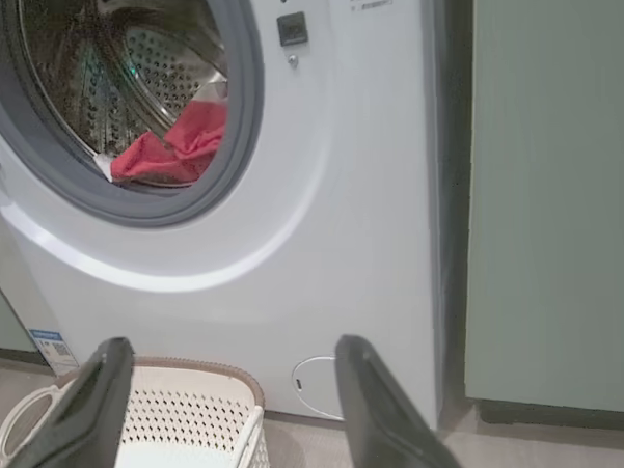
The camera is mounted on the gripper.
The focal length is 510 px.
What's the length of the vector from the surface at (x=438, y=104) to the surface at (x=145, y=160)?
[a] 37 cm
[b] 67 cm
[a] 37 cm
does the surface at (x=438, y=104) sit further than 80 cm away from the lens
[a] Yes
[b] No
[b] No
Please report the distance between the lens and the surface at (x=601, y=465).
[a] 61 cm
[b] 17 cm
[c] 9 cm
[d] 32 cm
[a] 61 cm
From this vantage point, how far off is the surface at (x=555, y=444)?
[a] 46 cm
[b] 64 cm
[b] 64 cm
how far between the surface at (x=577, y=149) and the surface at (x=601, y=465)
[a] 11 cm
[b] 21 cm
[c] 40 cm
[c] 40 cm
Could you estimate how far the surface at (x=145, y=160) is from the camera?
[a] 12 cm
[b] 37 cm
[c] 22 cm
[d] 64 cm
[d] 64 cm
How far from the camera would you say the surface at (x=600, y=243) is?
[a] 48 cm
[b] 98 cm
[c] 68 cm
[d] 140 cm
[a] 48 cm
